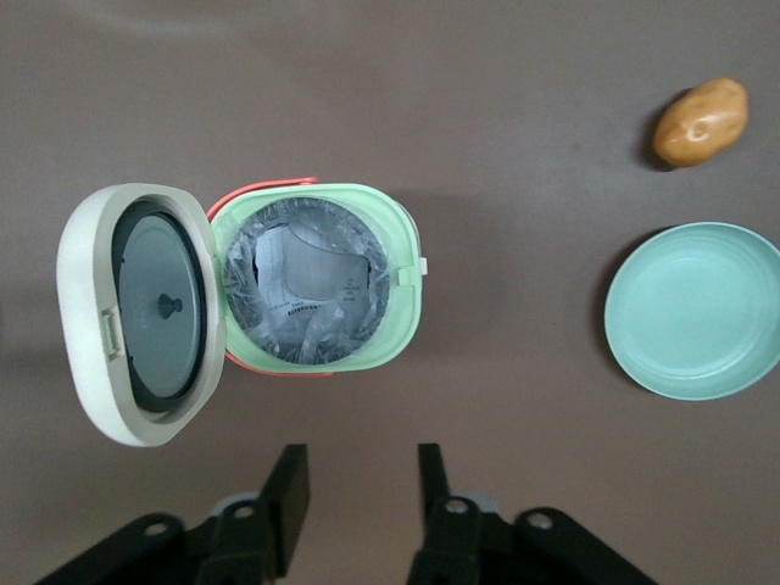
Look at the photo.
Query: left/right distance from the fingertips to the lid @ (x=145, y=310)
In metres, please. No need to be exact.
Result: left: 0.15 m
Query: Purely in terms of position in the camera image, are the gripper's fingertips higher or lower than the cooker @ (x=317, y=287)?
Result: lower
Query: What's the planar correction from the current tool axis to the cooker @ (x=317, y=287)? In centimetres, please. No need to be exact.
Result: left: 5 cm, then up: 3 cm
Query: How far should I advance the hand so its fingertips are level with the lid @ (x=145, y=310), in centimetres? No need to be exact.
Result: 15 cm
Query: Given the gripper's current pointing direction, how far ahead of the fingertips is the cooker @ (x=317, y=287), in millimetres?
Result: 233 mm
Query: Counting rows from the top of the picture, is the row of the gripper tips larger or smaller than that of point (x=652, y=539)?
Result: smaller
